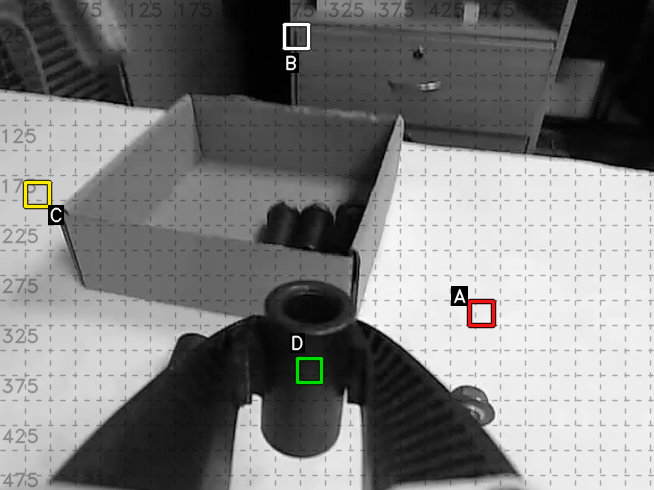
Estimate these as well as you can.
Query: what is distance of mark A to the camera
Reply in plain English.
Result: Roughly 0.281 metres from the viewpoint.
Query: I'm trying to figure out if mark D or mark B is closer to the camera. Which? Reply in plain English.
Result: Looks like mark D.
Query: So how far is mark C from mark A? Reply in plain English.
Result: They're about 0.286 metres apart.
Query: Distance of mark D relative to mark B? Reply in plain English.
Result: About 0.976 metres, straight-line.
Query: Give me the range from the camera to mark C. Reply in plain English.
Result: 0.363 metres, roughly.
